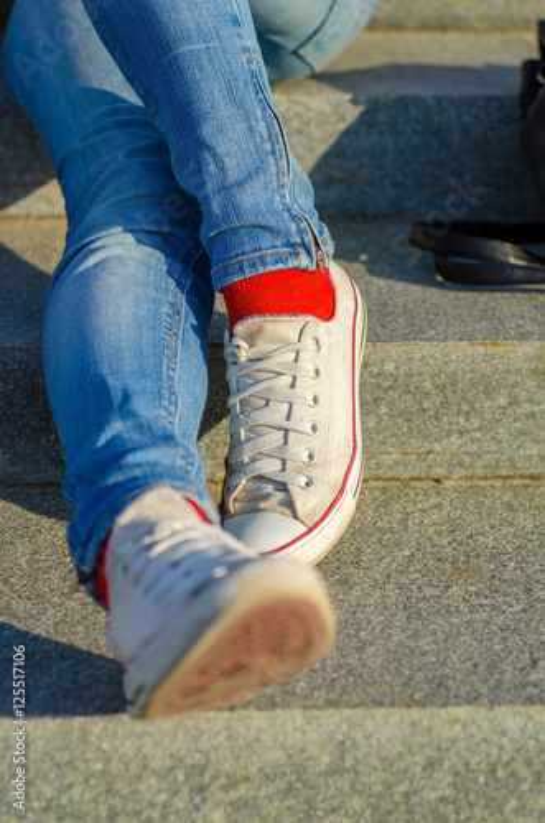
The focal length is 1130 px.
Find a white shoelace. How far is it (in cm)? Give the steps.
Location: (264, 412)
Edges: (265, 478), (270, 346)
Size in pixels = sqrt((270 - 265)**2 + (478 - 346)**2) = 132 px
Actual size ~ 10.4 cm
Distance = focal length * actual size / size in pixels = 1130 * 10.4 / 132 = 89.0 cm
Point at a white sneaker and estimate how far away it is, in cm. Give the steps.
Location: (295, 428)
Edges: (282, 553), (331, 264)
Size in pixels = sqrt((331 - 282)**2 + (553 - 264)**2) = 293 px
Actual size ~ 23.1 cm
Distance = focal length * actual size / size in pixels = 1130 * 23.1 / 293 = 89.1 cm
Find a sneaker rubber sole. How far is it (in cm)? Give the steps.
Location: (236, 646)
Edges: (129, 706), (326, 595)
Size in pixels = sqrt((326 - 129)**2 + (706 - 595)**2) = 226 px
Actual size ~ 13.9 cm
Distance = focal length * actual size / size in pixels = 1130 * 13.9 / 226 = 69.5 cm
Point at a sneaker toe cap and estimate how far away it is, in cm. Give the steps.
Location: (264, 530)
Edges: (224, 527), (305, 530)
Size in pixels = sqrt((305 - 224)**2 + (530 - 527)**2) = 81 px
Actual size ~ 6.2 cm
Distance = focal length * actual size / size in pixels = 1130 * 6.2 / 81 = 86.5 cm
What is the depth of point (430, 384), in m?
1.043
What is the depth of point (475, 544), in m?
0.969
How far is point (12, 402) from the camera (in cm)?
102.3
